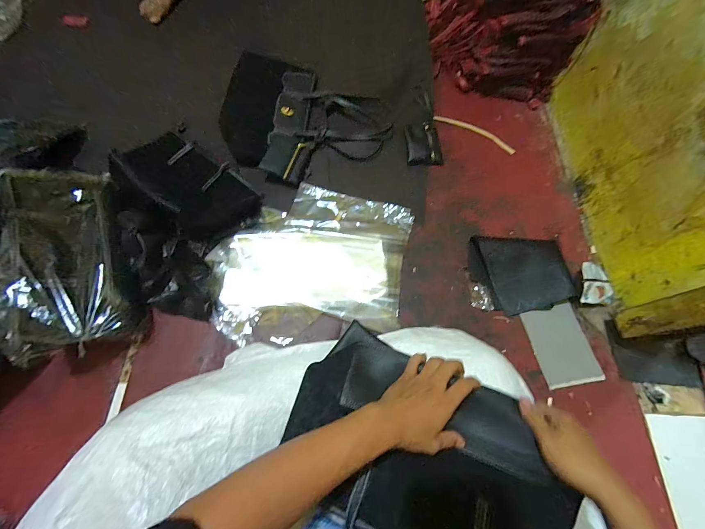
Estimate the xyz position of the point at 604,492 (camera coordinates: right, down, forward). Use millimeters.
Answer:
(265, 239, 317)

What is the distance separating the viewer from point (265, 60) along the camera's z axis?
84.5 centimetres

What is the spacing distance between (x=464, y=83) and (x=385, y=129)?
1.288ft

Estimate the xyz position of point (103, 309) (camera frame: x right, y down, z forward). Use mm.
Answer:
(-477, 87, 578)

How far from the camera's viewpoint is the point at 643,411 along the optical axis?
2.138 feet

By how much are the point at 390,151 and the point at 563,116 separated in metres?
0.55

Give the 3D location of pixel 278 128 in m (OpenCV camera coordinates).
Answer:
(-0.209, -0.383, 0.855)

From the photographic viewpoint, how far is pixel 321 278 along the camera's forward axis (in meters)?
0.69

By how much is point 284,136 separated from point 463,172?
1.715 feet

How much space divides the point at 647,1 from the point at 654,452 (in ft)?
3.25

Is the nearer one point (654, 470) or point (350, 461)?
point (350, 461)

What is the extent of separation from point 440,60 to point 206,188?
919mm

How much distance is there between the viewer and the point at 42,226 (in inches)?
22.44

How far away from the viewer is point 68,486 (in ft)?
1.15

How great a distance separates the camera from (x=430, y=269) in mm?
734

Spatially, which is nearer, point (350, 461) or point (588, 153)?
point (350, 461)

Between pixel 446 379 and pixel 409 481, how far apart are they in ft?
0.48

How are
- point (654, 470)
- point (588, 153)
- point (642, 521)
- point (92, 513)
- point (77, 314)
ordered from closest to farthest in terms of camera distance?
point (642, 521), point (92, 513), point (77, 314), point (654, 470), point (588, 153)

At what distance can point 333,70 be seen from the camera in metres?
0.90

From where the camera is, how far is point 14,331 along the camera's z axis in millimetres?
492

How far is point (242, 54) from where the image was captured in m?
0.82

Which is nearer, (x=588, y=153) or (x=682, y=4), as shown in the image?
(x=682, y=4)

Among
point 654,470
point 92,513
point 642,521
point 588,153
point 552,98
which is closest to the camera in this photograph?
point 642,521
